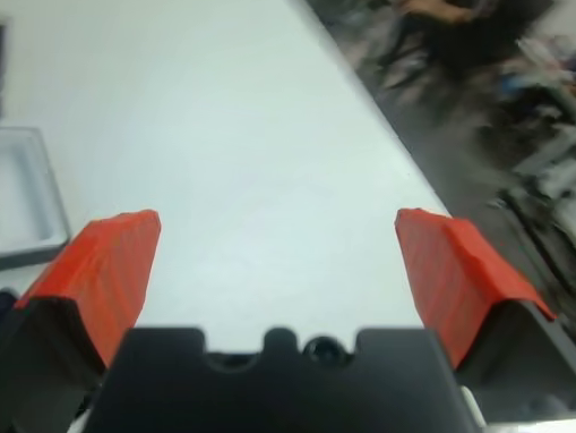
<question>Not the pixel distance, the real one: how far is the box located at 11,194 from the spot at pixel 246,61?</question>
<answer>38.1 centimetres</answer>
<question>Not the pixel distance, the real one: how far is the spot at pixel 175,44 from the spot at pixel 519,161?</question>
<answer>319.3 centimetres</answer>
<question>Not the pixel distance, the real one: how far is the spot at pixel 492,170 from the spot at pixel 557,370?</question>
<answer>317.8 centimetres</answer>
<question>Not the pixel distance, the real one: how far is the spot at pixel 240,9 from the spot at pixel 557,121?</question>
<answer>302.9 centimetres</answer>
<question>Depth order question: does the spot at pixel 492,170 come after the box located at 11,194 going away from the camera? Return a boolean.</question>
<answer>True</answer>
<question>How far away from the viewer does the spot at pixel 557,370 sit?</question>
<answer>6.2 centimetres</answer>
